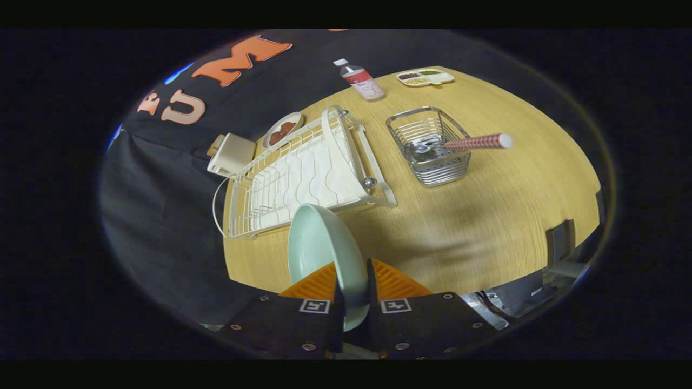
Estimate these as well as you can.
Estimate the distance between the camera and point [204, 214]. Answer in metres. 0.823
What distance separates the dish rack at [303, 173] from point [204, 214] (metres)? 0.912
Quick one: depth of the dish rack at [303, 173] (metres)? 0.412
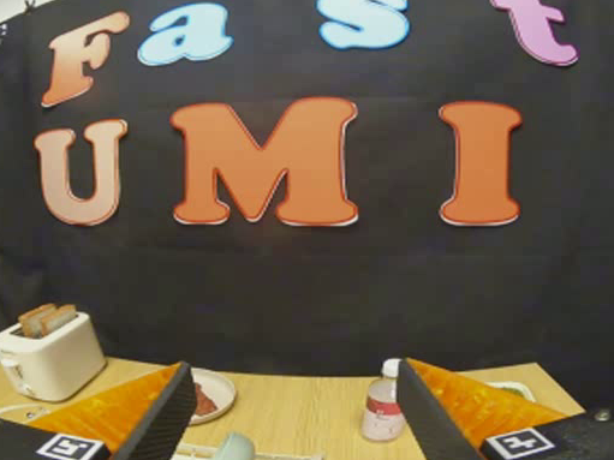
Estimate the distance between the camera and the counter at [333, 422]. Answer in metres. 0.568
What distance separates point [529, 89] from the counter at [333, 422] (metres)? 0.757
Quick one: depth of the toaster at [48, 352] (metres)? 0.504
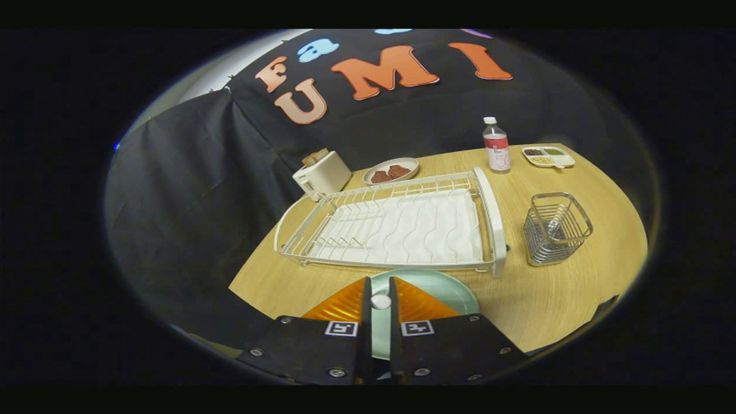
Estimate the distance between the camera and point [275, 129]. Answer in metres. 0.865
What distance separates point [463, 130] from the plate at [442, 289] (metres)? 0.608
Quick one: depth of the plate at [442, 289] (metres)? 0.229
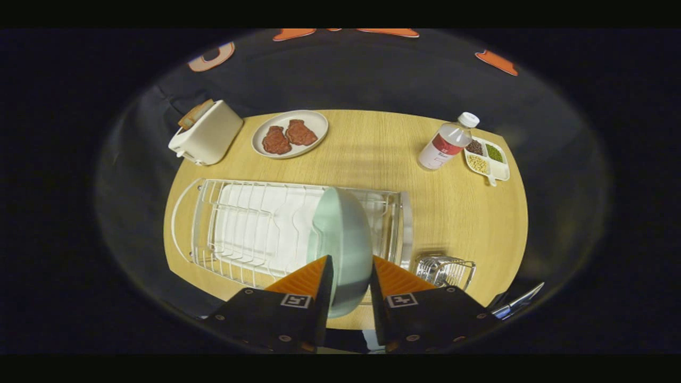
Estimate the distance between the camera and point [410, 124]. Answer in metres. 0.388
What distance separates the dish rack at [250, 229] from point [330, 171] (metres)? 0.231
Quick one: depth of the dish rack at [250, 229] (metres)? 0.342
